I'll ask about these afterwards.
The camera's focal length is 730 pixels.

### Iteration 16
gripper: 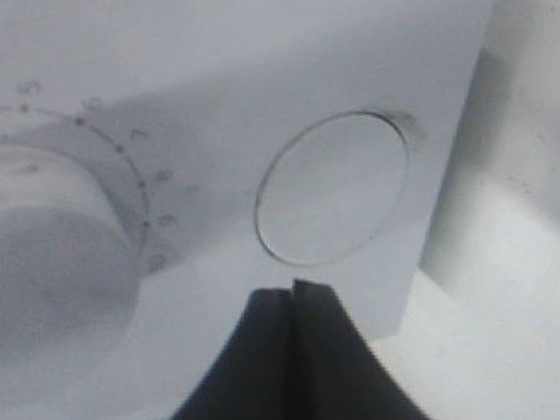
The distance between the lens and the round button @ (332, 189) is 0.146 m.
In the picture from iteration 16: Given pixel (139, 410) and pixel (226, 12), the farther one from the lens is pixel (139, 410).
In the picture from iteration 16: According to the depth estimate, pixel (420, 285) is 0.199 m from the camera.

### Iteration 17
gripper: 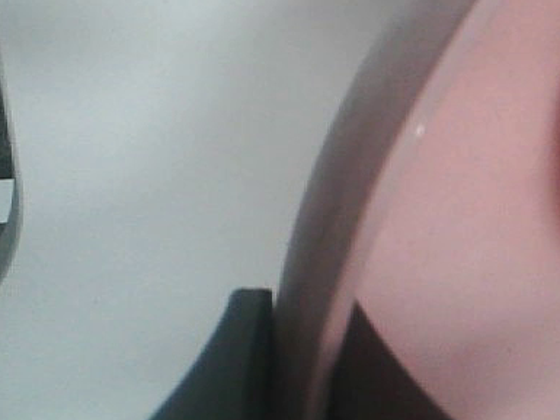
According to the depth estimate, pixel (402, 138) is 0.079 m from the camera.
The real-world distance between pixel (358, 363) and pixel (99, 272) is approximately 0.137 m.
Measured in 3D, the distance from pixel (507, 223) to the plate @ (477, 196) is 0.010 m.
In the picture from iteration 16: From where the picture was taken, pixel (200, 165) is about 0.128 m away.
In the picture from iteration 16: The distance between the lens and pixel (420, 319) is 0.202 m.
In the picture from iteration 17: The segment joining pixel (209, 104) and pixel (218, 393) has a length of 0.130 m.
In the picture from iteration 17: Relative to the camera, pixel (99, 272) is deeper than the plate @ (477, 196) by 0.096 m.
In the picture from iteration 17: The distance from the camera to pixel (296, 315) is 0.096 m.
